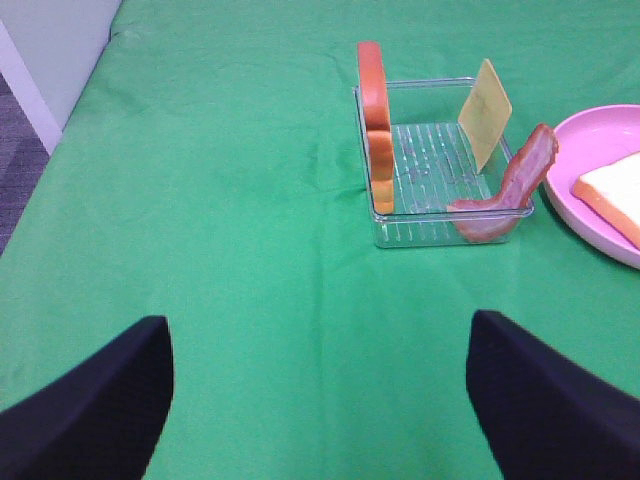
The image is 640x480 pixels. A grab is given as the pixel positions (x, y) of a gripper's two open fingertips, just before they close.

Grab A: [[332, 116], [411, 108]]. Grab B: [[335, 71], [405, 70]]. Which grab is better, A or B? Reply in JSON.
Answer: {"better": "A", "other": "off_balance"}

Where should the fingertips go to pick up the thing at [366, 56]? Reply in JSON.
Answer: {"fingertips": [[343, 132], [408, 131]]}

